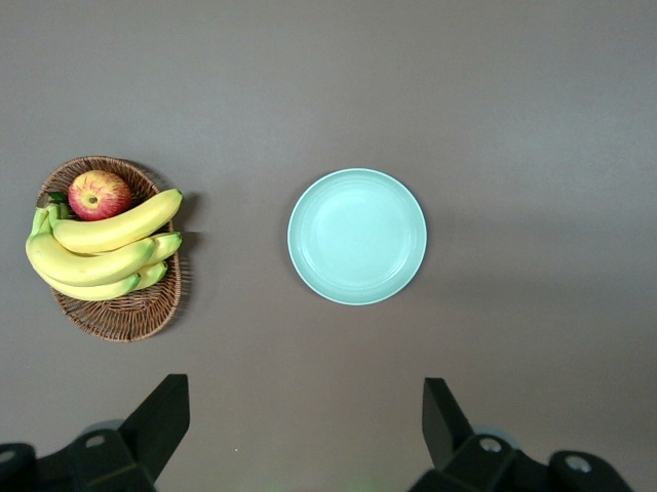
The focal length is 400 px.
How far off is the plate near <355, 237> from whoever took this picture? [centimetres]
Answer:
about 59.2 cm
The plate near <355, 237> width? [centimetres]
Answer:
about 20.1 cm
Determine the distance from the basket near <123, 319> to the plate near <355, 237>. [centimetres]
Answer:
about 38.3 cm
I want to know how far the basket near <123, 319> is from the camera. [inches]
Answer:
about 24.3 in
